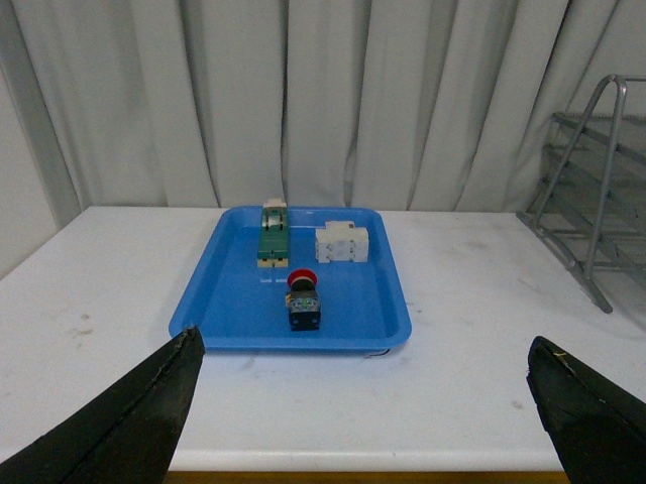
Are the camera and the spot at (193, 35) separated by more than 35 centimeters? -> Yes.
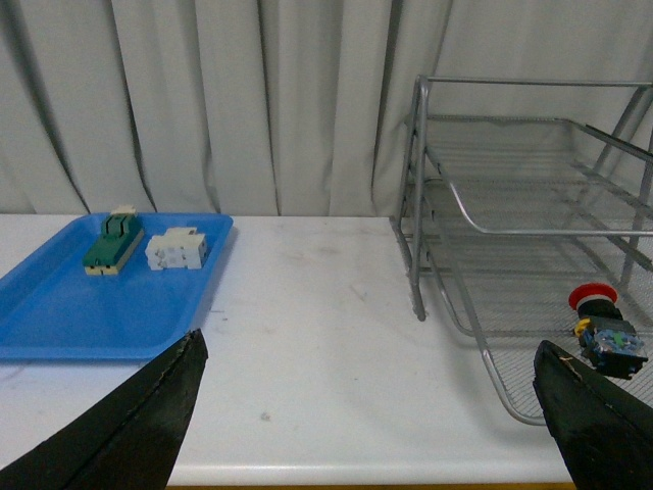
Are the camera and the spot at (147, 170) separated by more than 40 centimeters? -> Yes.
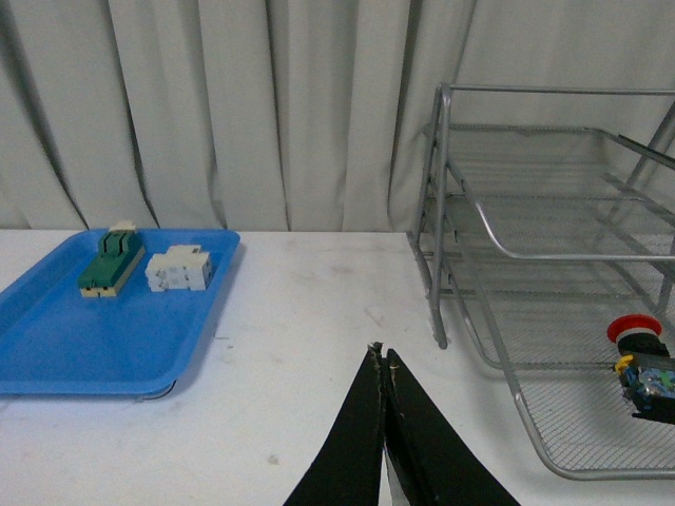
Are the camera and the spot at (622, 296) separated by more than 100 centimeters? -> No.
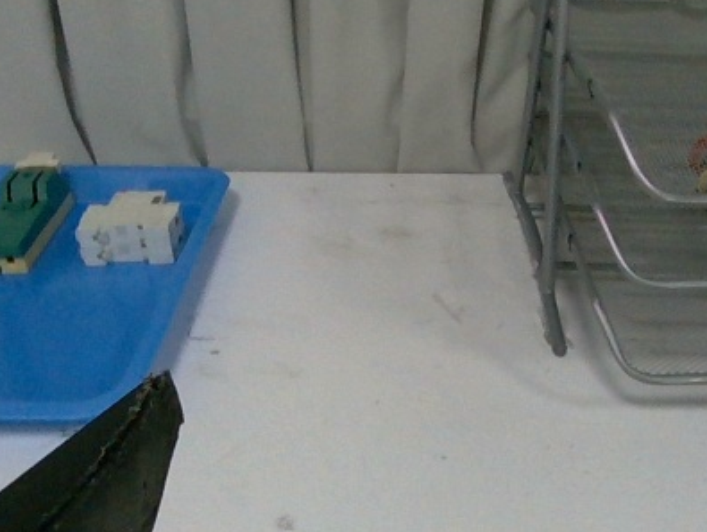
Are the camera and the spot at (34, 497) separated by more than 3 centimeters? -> Yes.
